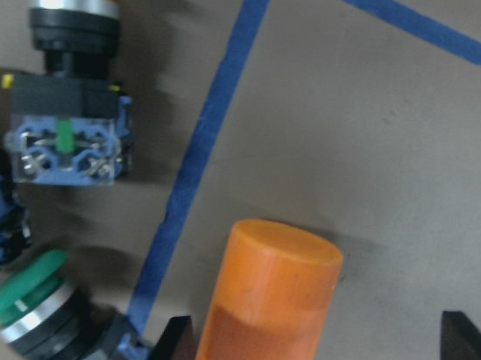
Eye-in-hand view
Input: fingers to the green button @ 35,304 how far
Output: 10.3 centimetres.
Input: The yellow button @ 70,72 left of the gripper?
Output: Yes
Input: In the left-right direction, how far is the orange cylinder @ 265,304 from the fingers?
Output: That's 1.8 centimetres left.
